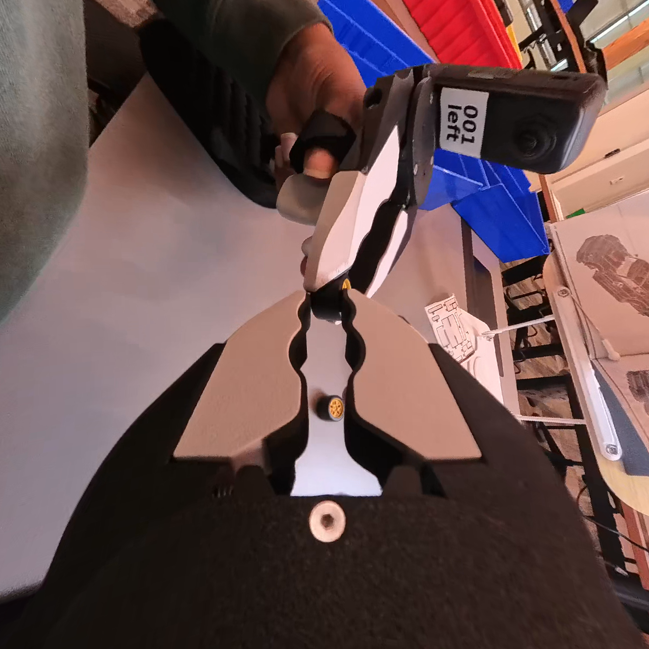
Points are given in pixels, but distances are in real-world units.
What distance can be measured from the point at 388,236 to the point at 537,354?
2.186 metres

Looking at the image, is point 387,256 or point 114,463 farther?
point 387,256

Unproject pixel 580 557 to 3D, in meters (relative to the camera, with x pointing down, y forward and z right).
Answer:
(0.038, 0.050, 0.042)

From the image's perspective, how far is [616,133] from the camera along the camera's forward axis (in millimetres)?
3943

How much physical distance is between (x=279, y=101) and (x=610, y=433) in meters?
0.483

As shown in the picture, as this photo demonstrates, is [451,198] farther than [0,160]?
Yes

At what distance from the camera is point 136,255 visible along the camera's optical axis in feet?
0.688

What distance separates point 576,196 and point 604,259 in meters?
5.516

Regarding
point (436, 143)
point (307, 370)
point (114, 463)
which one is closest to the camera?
point (114, 463)

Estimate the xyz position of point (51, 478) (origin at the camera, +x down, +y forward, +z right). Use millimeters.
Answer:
(80, 161, -143)

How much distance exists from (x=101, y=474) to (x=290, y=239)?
0.274 metres

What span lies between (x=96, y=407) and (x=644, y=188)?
6.227m

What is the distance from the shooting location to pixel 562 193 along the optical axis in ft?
14.136

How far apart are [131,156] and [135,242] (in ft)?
0.233

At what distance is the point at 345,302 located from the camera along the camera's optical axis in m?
0.119

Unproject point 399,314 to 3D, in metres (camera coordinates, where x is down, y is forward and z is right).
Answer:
(-0.016, 0.406, 0.104)

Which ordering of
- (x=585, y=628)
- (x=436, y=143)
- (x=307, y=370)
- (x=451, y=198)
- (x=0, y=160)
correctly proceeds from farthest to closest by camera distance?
1. (x=451, y=198)
2. (x=307, y=370)
3. (x=436, y=143)
4. (x=0, y=160)
5. (x=585, y=628)

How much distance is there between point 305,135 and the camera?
0.142 meters

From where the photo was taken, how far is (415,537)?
0.160 ft

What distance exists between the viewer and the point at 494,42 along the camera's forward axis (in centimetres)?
56.9

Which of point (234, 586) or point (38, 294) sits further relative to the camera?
point (38, 294)

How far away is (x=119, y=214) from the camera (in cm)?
20.9

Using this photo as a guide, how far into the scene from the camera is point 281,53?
0.655 feet
